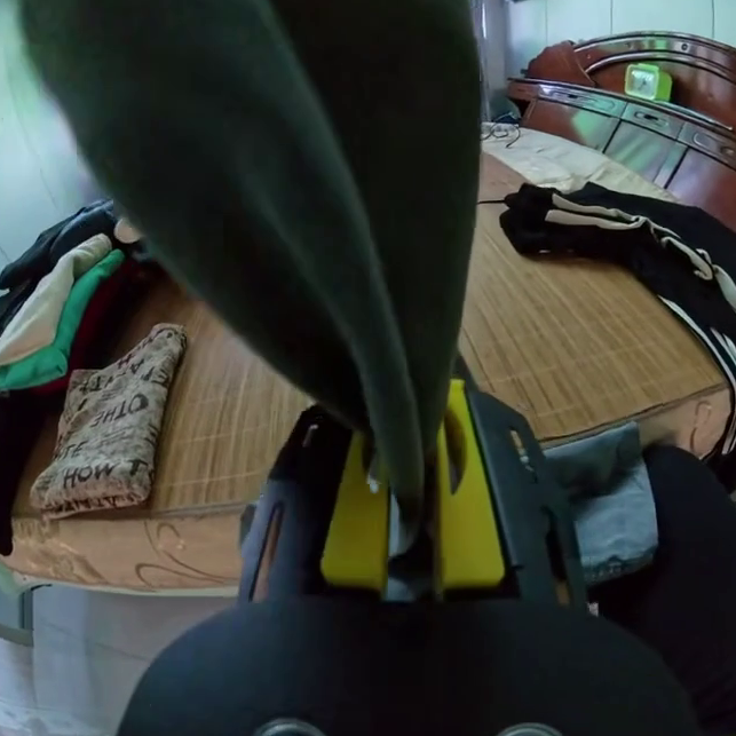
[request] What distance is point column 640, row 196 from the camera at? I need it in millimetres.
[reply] It's about 713 millimetres away.
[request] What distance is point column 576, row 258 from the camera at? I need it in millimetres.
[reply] It's about 617 millimetres away.
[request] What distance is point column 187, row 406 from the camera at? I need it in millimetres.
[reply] It's about 525 millimetres away.
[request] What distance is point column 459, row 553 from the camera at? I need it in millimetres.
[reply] It's about 62 millimetres away.
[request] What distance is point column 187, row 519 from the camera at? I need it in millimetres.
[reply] It's about 386 millimetres away.
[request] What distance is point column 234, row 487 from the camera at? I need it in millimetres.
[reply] It's about 402 millimetres away.
